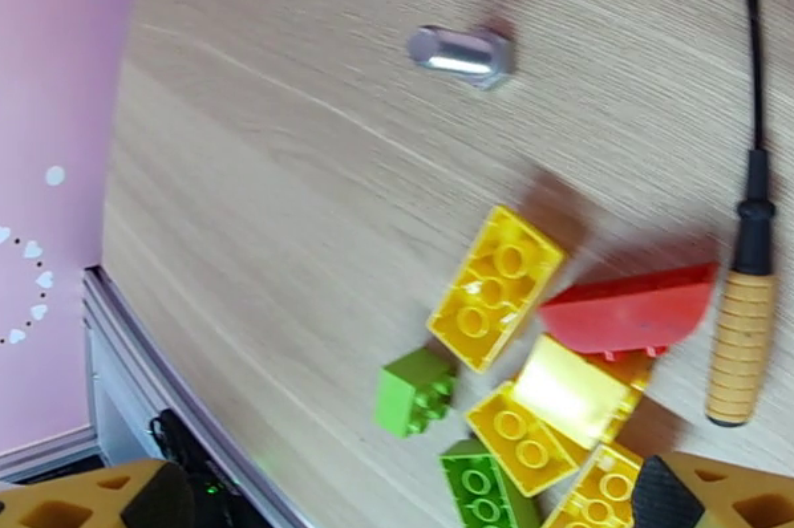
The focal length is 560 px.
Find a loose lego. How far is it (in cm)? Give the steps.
Position in the image: (499, 287)
Edge pixels: (461, 267), (529, 316)
Size in pixels = sqrt((529 - 461)**2 + (316 - 267)**2) = 84 px
Physical size ~ 3.4 cm
Depth = focal length * physical size / size in pixels = 560 * 3.4 / 84 = 22.7 cm
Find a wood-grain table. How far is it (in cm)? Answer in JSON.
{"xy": [294, 134], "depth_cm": 30.7}
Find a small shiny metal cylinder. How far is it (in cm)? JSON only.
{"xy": [462, 52], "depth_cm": 19.6}
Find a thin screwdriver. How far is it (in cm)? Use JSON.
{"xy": [748, 320], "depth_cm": 15.6}
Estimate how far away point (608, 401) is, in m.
0.180
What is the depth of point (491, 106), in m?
0.229
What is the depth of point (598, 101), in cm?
20.0
